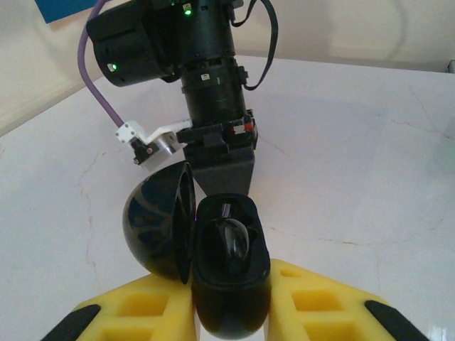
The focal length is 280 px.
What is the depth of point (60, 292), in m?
0.267
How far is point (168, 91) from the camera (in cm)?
56.1
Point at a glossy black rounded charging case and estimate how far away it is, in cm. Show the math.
Pixel: (220, 241)
Edges: (145, 180), (268, 305)
Apparent size = √((268 − 145)² + (305 − 180)²) = 175 px
Physical size ≈ 4.4 cm
Distance from the camera = focal length × physical size ÷ apparent size = 280 × 4.4 ÷ 175 = 7.0 cm
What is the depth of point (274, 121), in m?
0.446
